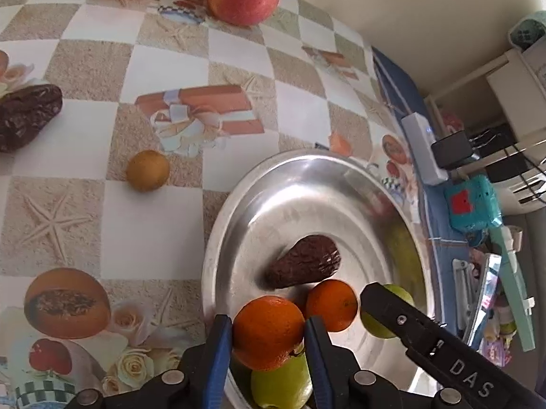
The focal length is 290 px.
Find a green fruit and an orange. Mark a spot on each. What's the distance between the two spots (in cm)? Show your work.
Green fruit: pixel (282, 389), depth ≈ 14.6 cm
Orange: pixel (332, 298), depth ≈ 18.9 cm
Difference in the image plane ≈ 5.7 cm
Depth difference = 18.9 - 14.6 = 4.3 cm
Total distance = √(difference in the image plane² + depth difference²) = √(5.7² + 4.3²) = 7.1 cm
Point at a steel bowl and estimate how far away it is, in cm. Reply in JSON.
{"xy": [295, 194], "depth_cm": 22.2}
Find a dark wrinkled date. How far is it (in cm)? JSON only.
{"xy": [44, 99], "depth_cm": 11.8}
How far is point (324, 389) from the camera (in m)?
0.075
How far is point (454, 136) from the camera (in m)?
0.324
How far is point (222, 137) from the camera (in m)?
0.201
